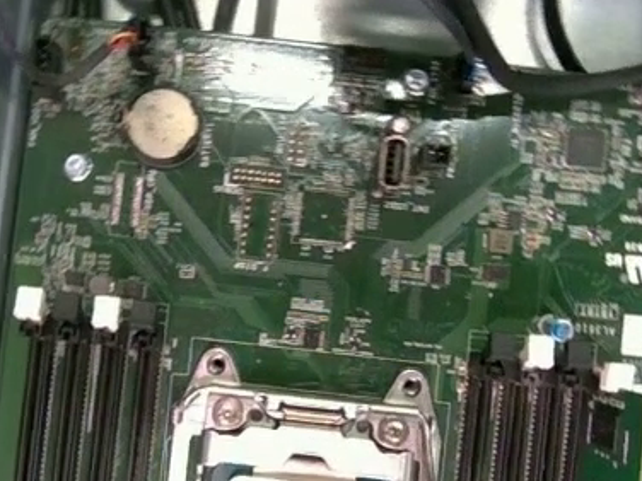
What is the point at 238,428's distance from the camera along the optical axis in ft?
0.604

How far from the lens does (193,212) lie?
194 millimetres

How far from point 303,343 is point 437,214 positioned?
2.13 inches

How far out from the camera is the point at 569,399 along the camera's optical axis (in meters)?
0.193

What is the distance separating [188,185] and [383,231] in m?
0.058

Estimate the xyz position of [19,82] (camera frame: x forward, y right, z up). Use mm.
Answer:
(187, -85, 44)

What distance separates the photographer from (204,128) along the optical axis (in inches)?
7.74

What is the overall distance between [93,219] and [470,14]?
0.114 metres

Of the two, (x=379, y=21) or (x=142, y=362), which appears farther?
(x=379, y=21)

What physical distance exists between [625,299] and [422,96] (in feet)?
0.274

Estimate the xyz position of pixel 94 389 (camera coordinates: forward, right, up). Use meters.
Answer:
(0.184, -0.064, -0.042)

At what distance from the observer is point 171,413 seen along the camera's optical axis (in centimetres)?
18.8

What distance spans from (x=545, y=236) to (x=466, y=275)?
0.026m

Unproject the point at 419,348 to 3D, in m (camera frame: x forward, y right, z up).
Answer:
(0.196, 0.028, -0.031)

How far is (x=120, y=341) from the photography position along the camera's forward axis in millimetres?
184

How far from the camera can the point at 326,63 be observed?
20.1 centimetres

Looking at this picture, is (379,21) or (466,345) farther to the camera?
(379,21)

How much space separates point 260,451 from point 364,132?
0.095 m

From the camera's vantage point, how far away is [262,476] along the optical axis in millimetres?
182

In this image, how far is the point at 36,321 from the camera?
0.173 m
